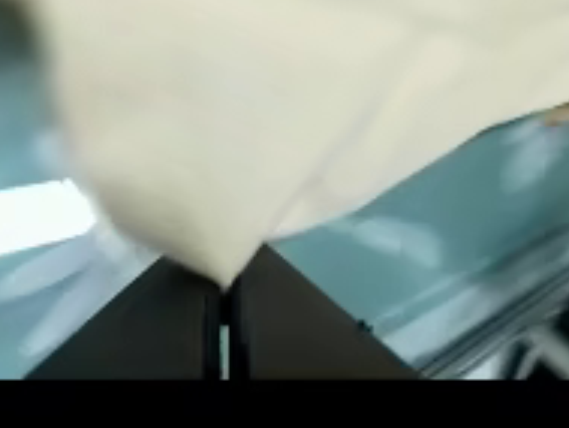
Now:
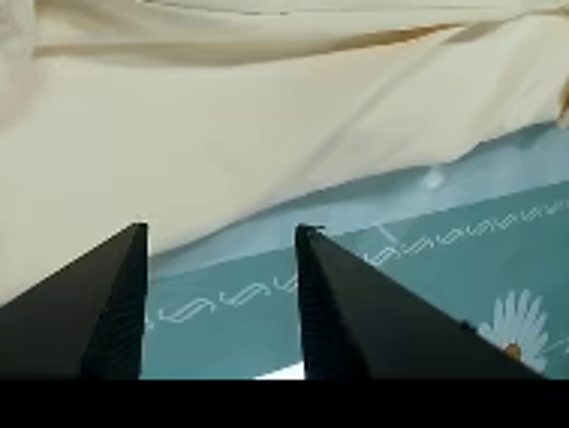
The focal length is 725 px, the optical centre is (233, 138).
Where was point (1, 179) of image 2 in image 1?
out of view
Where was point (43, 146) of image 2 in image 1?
out of view
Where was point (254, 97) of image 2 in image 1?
out of view
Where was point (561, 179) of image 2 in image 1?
out of view
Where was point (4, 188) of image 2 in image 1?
out of view
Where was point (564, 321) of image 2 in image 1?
out of view
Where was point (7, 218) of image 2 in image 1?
out of view
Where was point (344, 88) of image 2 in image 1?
out of view
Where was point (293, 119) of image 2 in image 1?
out of view
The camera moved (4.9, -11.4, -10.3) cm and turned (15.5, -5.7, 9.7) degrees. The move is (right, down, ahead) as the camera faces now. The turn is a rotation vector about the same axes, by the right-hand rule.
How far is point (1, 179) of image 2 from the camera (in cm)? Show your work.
Match in image 1: out of view, so can't triangulate
Depth ≈ 25.4 cm
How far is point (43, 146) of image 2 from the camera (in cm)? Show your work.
Match in image 1: out of view, so can't triangulate
Depth ≈ 26.3 cm
